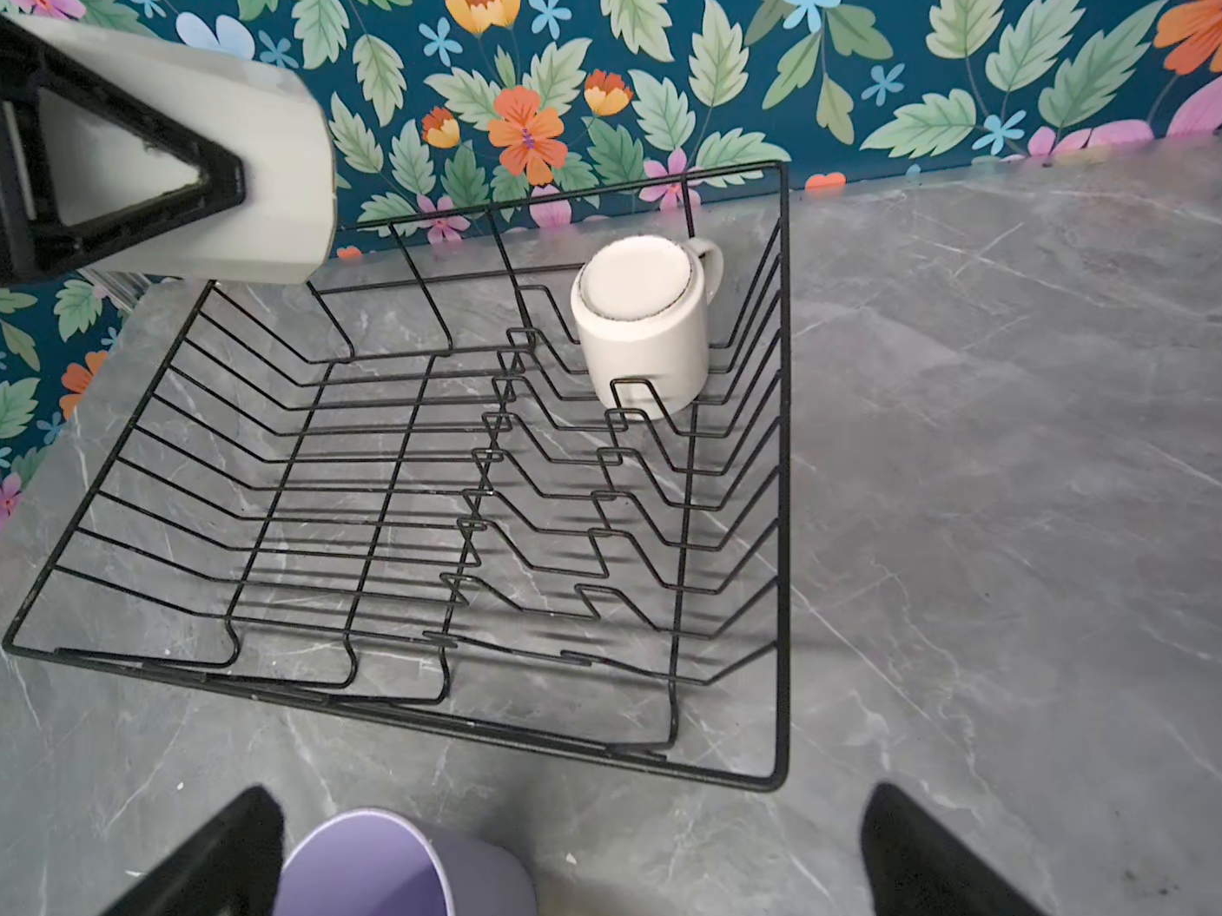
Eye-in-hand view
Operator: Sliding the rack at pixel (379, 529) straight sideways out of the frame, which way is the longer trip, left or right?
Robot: Right
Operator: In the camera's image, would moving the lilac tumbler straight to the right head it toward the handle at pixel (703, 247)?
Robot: Yes
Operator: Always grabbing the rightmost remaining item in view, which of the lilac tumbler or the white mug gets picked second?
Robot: The lilac tumbler
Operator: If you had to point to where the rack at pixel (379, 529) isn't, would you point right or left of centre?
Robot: Right
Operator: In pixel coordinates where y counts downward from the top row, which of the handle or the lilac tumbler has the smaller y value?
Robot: The handle
